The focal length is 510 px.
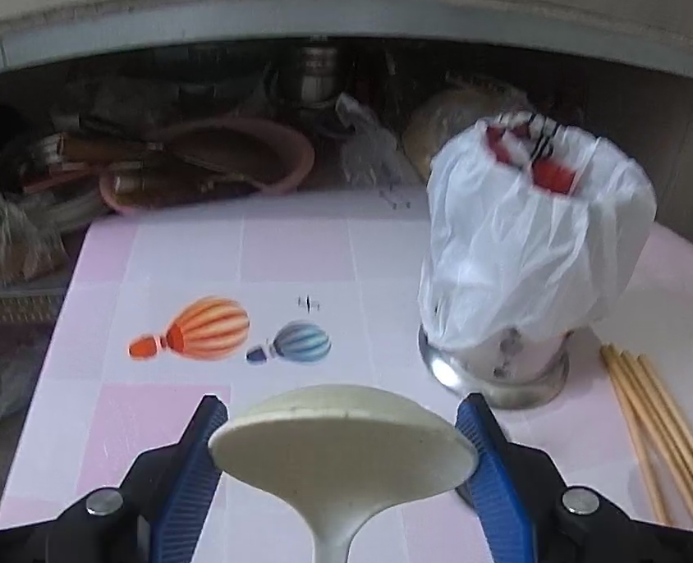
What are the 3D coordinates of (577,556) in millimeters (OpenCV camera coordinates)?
(37, 44, 65)

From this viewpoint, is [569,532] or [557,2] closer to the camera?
[569,532]

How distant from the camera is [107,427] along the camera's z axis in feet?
0.987

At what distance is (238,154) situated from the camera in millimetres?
620

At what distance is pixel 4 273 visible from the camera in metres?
0.553

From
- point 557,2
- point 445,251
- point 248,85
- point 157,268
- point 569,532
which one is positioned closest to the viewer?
point 569,532

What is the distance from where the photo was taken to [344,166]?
2.121 ft

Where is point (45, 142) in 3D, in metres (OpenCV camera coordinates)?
(-0.464, -0.215, 0.658)

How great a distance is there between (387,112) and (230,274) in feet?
1.390

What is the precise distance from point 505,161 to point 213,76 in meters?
0.594

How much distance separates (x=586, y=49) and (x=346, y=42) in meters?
0.465

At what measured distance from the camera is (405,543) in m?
0.257

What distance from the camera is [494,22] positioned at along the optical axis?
15.22 inches

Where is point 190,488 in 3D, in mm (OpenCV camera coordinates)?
(-30, 40, 89)

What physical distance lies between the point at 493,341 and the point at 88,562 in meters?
0.285

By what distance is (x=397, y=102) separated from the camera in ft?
2.429

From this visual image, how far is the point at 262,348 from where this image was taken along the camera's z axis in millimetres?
366

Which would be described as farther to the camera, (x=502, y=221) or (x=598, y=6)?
(x=598, y=6)

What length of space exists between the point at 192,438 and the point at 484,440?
61mm

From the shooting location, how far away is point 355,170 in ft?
2.100

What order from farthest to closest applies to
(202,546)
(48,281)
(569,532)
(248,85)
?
1. (248,85)
2. (48,281)
3. (202,546)
4. (569,532)

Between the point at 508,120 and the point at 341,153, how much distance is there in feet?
1.292

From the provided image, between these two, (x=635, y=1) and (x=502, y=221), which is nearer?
(x=502, y=221)
